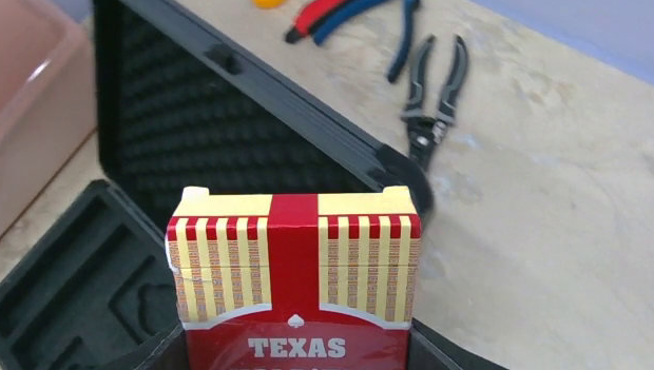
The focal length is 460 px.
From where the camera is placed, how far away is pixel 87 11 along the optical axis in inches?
26.80

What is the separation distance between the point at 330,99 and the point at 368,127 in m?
0.058

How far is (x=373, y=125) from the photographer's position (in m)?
0.501

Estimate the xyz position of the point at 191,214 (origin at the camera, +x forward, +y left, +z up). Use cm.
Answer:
(12.1, 3.6, -0.8)

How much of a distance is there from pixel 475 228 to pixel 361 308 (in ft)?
1.123

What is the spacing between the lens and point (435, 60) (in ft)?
1.673

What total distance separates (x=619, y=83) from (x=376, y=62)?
0.794ft

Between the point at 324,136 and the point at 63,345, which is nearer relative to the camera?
the point at 324,136

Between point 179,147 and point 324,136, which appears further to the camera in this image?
point 179,147

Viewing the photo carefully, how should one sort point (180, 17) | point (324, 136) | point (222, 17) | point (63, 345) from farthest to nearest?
point (222, 17)
point (63, 345)
point (180, 17)
point (324, 136)

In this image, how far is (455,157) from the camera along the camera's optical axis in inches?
18.47

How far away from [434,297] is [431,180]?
116 mm

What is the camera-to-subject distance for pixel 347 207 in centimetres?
12.5

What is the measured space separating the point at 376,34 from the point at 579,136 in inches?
9.57

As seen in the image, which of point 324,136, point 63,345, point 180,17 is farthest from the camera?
point 63,345

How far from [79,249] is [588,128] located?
543mm

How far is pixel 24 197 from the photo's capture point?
21.83 inches

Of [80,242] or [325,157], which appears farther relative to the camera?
[80,242]

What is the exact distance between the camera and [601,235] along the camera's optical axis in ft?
1.357

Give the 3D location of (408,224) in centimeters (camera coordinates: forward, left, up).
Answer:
(11.8, -2.1, -1.0)

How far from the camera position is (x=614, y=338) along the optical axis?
38.4 cm

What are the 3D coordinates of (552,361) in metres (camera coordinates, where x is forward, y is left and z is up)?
(0.388, -0.191, -0.150)

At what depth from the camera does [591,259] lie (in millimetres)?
409
